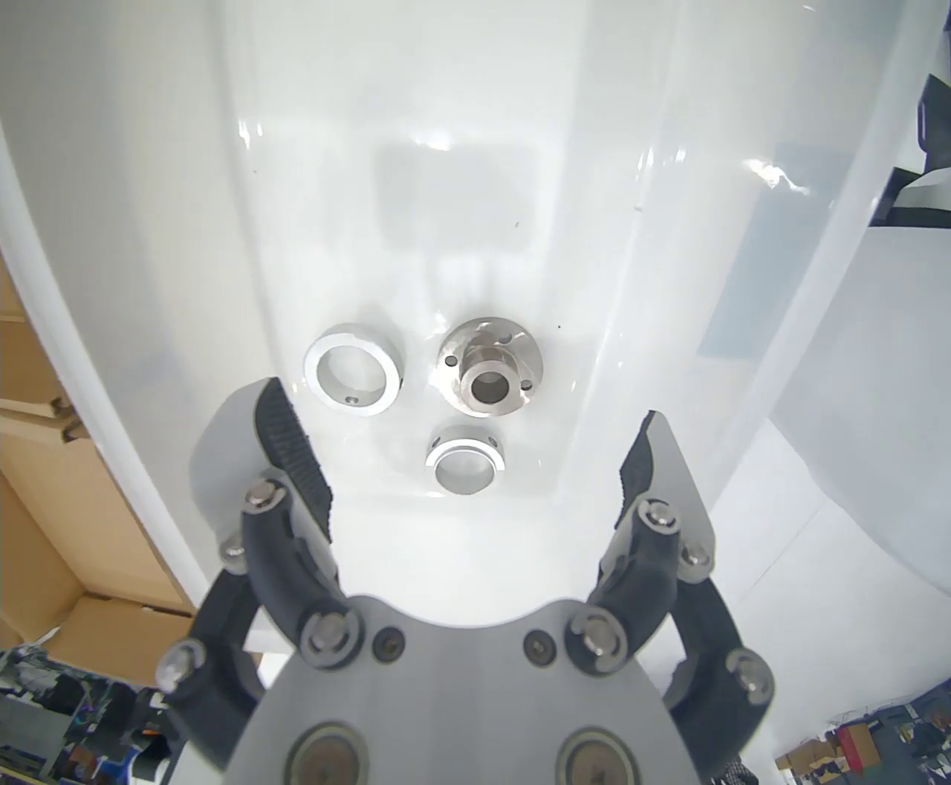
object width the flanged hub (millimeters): 57
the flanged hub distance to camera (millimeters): 176
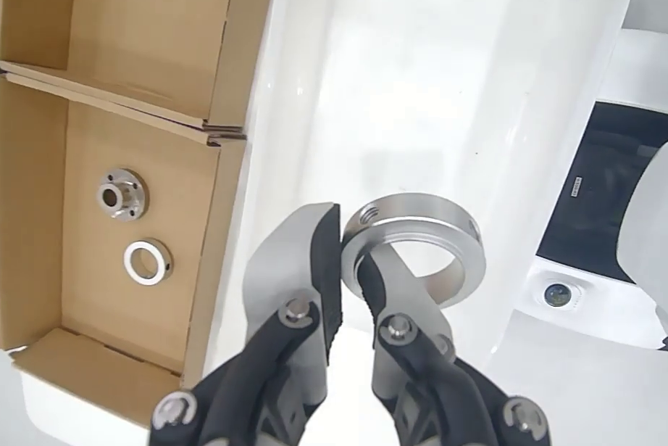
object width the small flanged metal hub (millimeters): 48
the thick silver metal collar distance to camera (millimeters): 117
